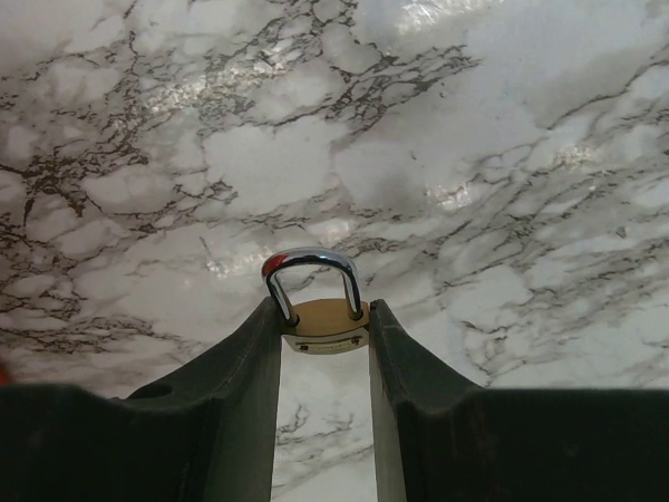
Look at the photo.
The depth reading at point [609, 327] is 24 cm.
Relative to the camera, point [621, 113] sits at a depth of 20 cm.
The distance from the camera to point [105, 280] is 22 cm.
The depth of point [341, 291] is 23 cm.
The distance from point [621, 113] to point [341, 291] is 16 cm.
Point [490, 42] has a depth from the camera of 18 cm.
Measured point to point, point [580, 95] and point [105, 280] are 24 cm apart.
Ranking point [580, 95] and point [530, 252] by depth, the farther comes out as point [530, 252].
